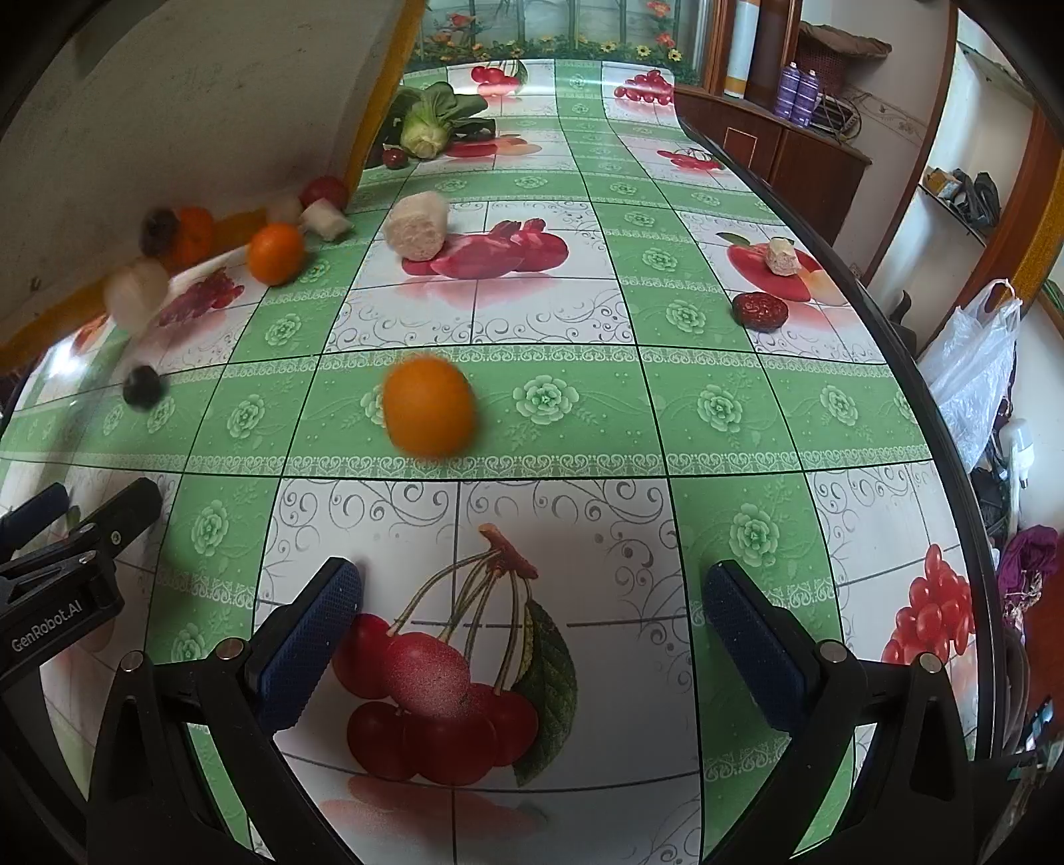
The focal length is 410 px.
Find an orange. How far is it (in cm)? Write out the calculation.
Pixel: (426, 400)
Edge pixels: (420, 355), (436, 458)
Apparent size = sqrt((436 - 420)^2 + (458 - 355)^2) = 104 px
True size: about 3.1 cm
Depth = focal length * true size / apparent size = 410 * 3.1 / 104 = 12.2 cm
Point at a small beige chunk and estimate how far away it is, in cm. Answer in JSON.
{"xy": [415, 226], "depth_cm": 17.5}
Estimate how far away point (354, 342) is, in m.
0.161
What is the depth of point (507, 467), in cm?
12.9
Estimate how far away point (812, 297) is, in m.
0.186
